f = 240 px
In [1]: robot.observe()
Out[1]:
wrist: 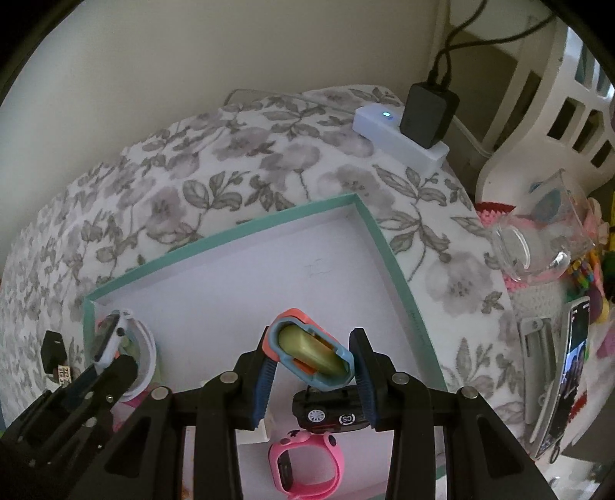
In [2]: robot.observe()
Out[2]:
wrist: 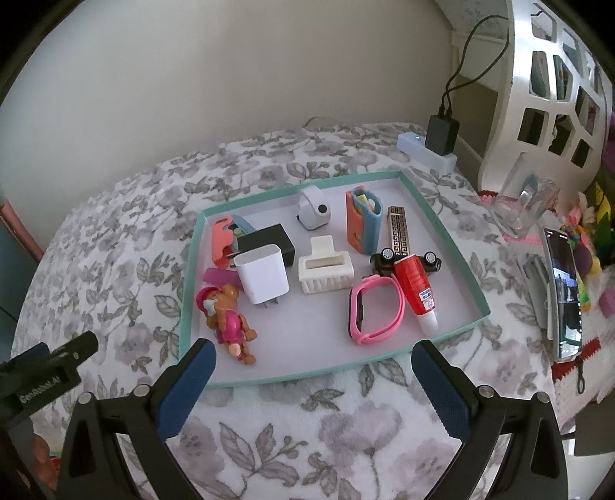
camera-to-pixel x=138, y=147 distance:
19.3 inches
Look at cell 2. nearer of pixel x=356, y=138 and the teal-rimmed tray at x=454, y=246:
The teal-rimmed tray at x=454, y=246
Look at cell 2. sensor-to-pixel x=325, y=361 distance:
8.0 inches
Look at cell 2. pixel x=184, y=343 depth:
7.9 inches
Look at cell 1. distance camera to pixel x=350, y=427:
4.8 inches
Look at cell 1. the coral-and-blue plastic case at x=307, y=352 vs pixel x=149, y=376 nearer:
The coral-and-blue plastic case at x=307, y=352
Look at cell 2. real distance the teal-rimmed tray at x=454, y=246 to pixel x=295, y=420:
9.3 inches
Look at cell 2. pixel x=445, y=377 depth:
2.8 inches
